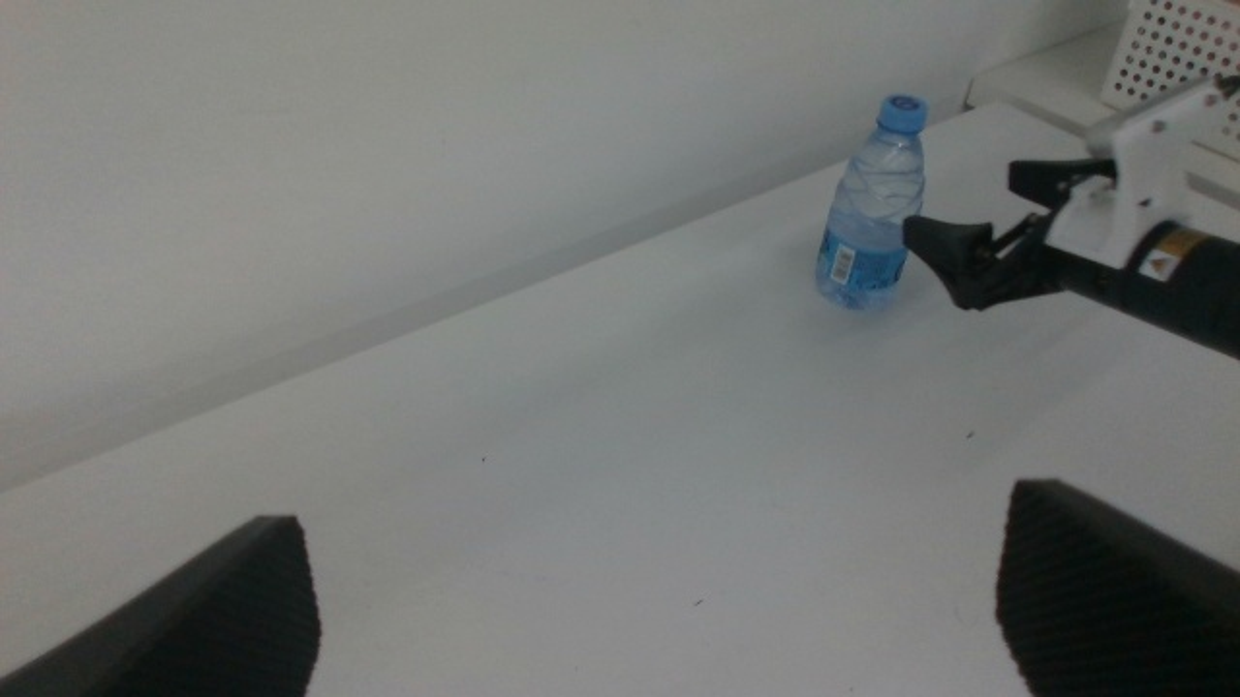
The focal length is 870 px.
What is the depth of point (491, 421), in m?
0.595
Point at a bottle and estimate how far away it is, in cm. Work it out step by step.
Location: (863, 252)
Endpoints: (846, 306), (908, 95)
Size in the image = √((908 − 846)² + (306 − 95)²) = 220 px
Real size ≈ 16.2 cm
Depth = focal length × real size / size in the image = 870 × 16.2 / 220 = 64.1 cm
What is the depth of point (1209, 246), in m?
0.449
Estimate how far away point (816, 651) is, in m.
0.481
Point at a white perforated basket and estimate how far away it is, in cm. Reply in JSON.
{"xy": [1177, 47], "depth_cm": 88.6}
